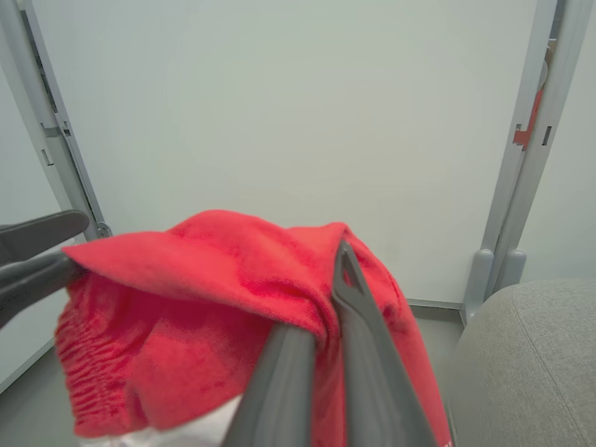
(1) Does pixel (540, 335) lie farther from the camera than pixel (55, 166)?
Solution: No.
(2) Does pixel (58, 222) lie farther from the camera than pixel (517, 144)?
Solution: No.
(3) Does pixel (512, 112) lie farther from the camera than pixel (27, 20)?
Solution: No.
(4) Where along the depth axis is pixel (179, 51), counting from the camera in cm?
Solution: 60.1
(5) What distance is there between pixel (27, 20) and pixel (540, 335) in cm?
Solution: 101.5
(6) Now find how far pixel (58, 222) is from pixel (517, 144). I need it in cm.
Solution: 66.6
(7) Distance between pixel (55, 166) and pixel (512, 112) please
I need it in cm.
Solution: 92.5
